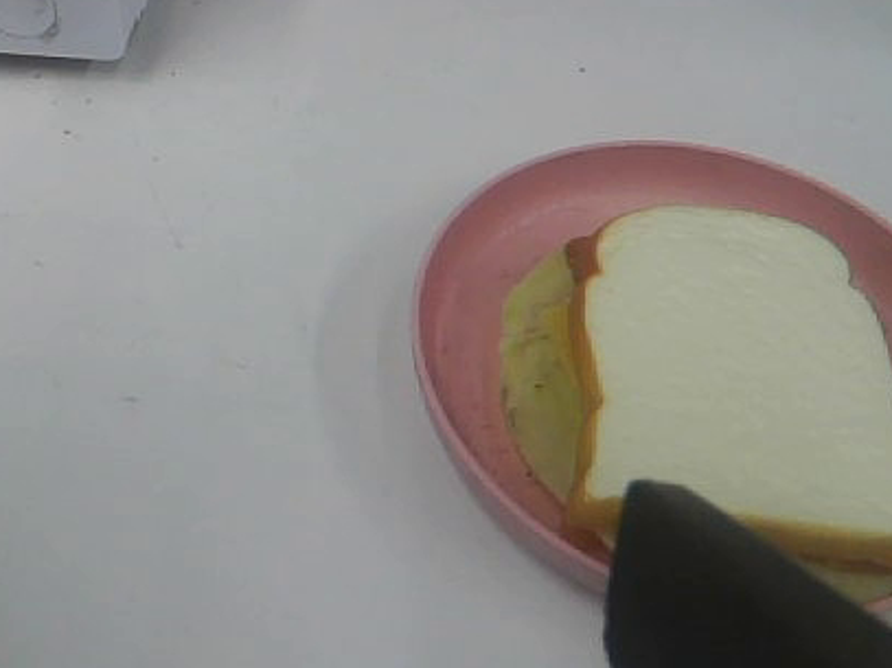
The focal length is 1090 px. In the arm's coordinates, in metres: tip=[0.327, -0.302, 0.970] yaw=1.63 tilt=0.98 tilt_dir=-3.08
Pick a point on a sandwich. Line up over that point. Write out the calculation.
Sandwich: at (750, 379)
Where the gripper would land: below the picture
Offset right in the picture ~ 0.156 m
Offset up in the picture ~ 0.137 m
Picture right, in the arm's axes = (cos(yaw), sin(yaw)) = (cos(1.63), sin(1.63)) = (-0.059, 0.998)
Picture up, in the arm's axes = (-sin(yaw), cos(yaw)) = (-0.998, -0.059)
Move = offset right * picture right + offset up * picture up = 0.156 * (-0.059, 0.998) + 0.137 * (-0.998, -0.059) = (-0.146, 0.148) m
Target = tip + move = (0.327, -0.302) + (-0.146, 0.148) = (0.181, -0.154) m
Distance to move = sqrt((-0.146)**2 + 0.148**2) = 0.208 m
Lined up already (within 0.02 m)? 0.208 >= 0.02, so no
